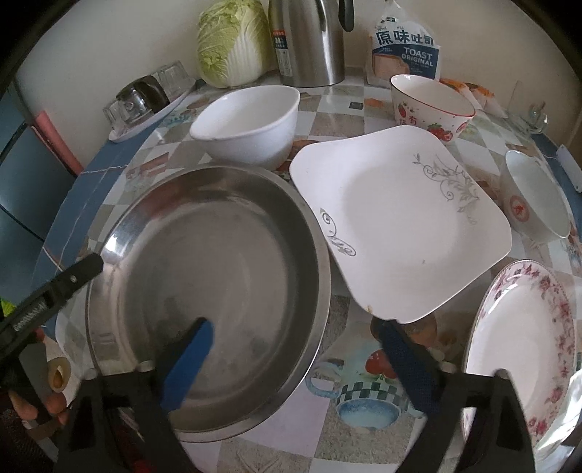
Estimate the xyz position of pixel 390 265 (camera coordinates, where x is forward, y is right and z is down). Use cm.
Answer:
(15.6, 7.1, 0.7)

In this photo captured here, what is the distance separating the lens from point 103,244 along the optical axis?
0.569 ft

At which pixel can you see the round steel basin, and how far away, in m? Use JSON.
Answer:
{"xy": [207, 291], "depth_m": 0.173}

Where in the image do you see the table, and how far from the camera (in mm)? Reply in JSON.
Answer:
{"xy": [349, 429], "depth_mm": 116}

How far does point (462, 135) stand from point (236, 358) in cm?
39.1

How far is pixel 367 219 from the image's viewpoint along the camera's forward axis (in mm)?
176

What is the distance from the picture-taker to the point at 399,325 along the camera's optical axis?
0.094 meters

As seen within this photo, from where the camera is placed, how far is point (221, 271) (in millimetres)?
180

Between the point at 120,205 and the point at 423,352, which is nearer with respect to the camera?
the point at 423,352

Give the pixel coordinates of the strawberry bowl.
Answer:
(433, 106)

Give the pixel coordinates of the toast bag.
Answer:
(406, 55)

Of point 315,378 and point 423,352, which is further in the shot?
point 315,378

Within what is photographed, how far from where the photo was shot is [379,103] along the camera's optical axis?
0.265 meters

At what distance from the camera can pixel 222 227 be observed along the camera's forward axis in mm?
198

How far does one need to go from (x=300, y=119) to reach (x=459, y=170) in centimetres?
20.6

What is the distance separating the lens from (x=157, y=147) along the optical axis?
11.49 inches

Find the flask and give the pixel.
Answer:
(309, 40)

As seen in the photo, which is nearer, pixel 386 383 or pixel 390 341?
pixel 390 341

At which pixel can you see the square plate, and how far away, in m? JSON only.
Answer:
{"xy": [400, 226], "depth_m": 0.170}

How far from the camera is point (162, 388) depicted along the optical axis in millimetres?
61

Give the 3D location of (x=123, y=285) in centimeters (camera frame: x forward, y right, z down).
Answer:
(18.5, -18.1, 3.1)

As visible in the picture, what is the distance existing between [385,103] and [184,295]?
36.5 centimetres

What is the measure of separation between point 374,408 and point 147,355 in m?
0.190
